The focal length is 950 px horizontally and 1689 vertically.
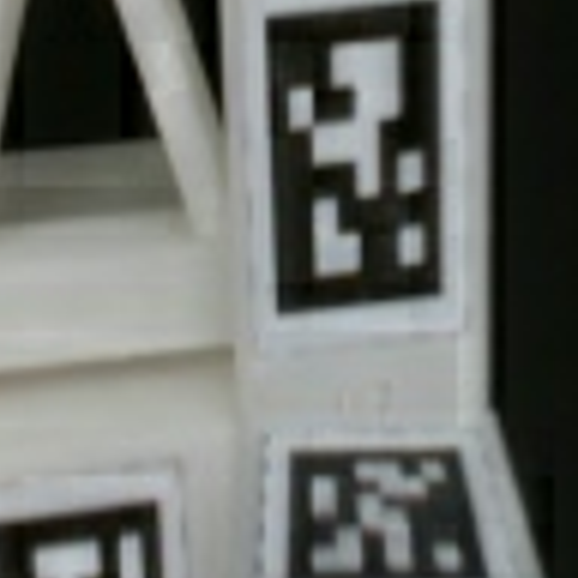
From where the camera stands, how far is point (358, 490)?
4.06 inches

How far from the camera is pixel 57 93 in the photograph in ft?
0.68

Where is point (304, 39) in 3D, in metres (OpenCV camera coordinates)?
(0.002, -0.016, 0.105)

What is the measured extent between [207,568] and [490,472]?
3.6cm

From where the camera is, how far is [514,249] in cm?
21.1

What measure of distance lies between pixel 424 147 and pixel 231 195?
2.2 centimetres

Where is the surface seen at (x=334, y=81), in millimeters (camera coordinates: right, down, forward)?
(5, -13, 106)

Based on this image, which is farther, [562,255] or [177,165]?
[562,255]

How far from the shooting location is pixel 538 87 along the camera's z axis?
20.5 centimetres

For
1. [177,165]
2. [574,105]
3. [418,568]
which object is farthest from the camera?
[574,105]

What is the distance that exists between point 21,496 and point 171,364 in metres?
0.02

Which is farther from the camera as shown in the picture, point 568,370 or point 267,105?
point 568,370

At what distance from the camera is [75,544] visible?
118mm

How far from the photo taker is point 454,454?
0.351ft

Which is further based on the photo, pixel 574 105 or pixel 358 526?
pixel 574 105

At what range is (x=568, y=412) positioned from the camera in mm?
217

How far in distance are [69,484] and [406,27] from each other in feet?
0.17

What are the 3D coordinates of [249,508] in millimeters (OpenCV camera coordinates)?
(-4, 13, 102)

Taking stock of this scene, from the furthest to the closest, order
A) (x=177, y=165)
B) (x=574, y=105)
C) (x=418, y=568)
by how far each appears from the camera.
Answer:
(x=574, y=105) → (x=177, y=165) → (x=418, y=568)

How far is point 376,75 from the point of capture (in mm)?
105

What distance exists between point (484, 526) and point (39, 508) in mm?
53

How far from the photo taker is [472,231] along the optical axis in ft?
0.36

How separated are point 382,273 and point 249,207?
0.02 metres
